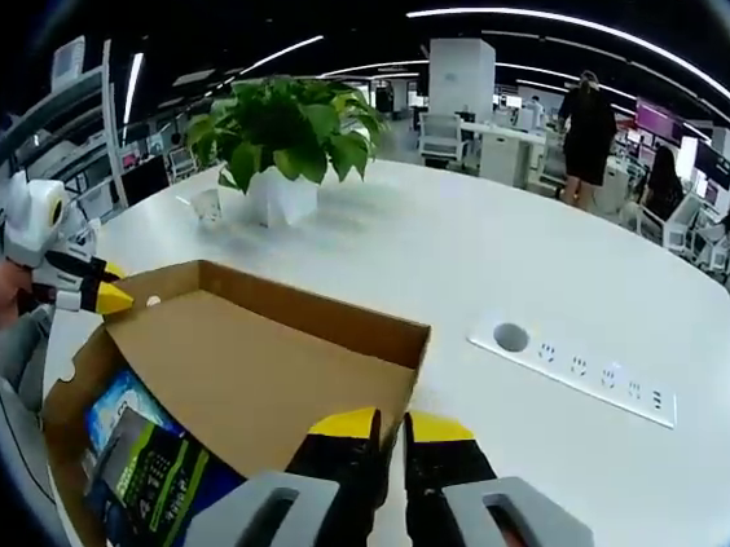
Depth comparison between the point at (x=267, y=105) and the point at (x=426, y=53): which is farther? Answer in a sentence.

Of the point at (x=267, y=105) and the point at (x=426, y=53), the one farther from the camera is the point at (x=426, y=53).

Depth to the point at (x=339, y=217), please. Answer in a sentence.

The point at (x=339, y=217) sits 54.1 cm from the camera.

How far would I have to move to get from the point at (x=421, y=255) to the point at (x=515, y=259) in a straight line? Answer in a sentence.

The distance from the point at (x=421, y=255) to the point at (x=515, y=259) is 15.5 cm.

